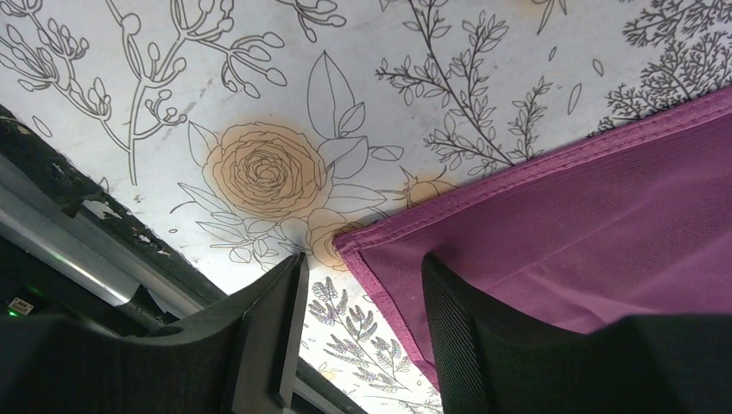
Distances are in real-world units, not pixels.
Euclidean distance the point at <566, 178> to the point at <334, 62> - 8.4 centimetres.
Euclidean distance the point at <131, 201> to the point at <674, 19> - 17.2 centimetres.
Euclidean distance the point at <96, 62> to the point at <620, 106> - 14.9 centimetres.
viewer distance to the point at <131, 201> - 13.0 centimetres.
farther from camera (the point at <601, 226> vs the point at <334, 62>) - The point at <601, 226>.
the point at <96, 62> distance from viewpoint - 10.0 centimetres.
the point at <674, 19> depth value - 9.4 centimetres.
